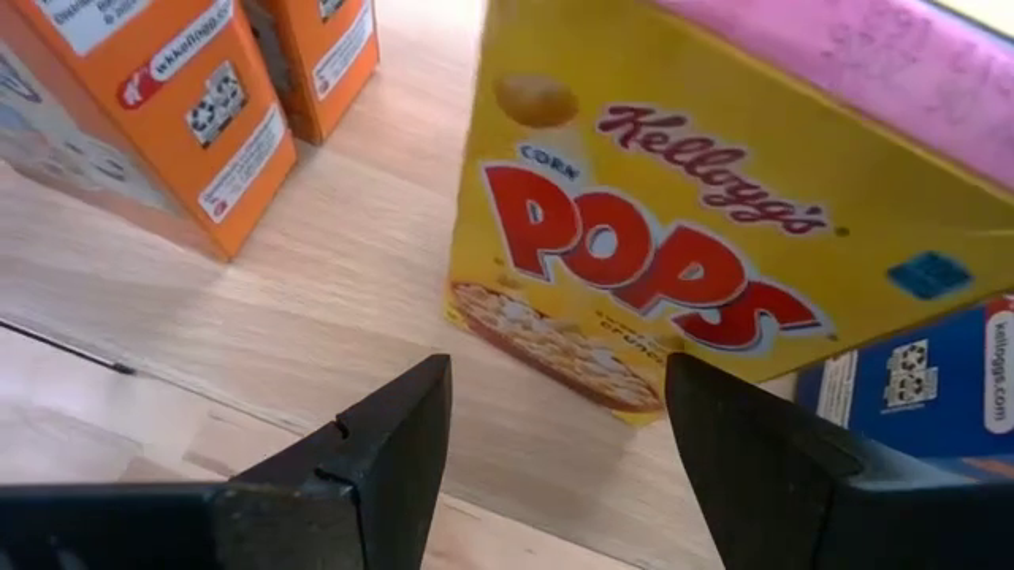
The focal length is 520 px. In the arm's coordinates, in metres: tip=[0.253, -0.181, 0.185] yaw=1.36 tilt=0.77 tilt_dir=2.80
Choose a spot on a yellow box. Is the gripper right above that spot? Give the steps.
Yellow box: at (666, 238)
Where the gripper would land: (530, 412)
Gap right in the image ≈ 0.007 m
Gap up in the image ≈ 0.012 m
Image right, in the arm's axes = (cos(yaw), sin(yaw)) = (cos(1.36), sin(1.36)) = (0.209, 0.978)
Image up, in the arm's axes = (-sin(yaw), cos(yaw)) = (-0.978, 0.209)
Move = gap right × image right + gap up × image up = 0.007 × (0.209, 0.978) + 0.012 × (-0.978, 0.209) = (-0.010, 0.009) m
Target = tip + move = (0.253, -0.181) + (-0.010, 0.009) = (0.243, -0.172) m
Length of the move = √((-0.010)² + 0.009²) = 0.013 m
Lined up (within 0.02 m)? 0.013 < 0.02, so yes
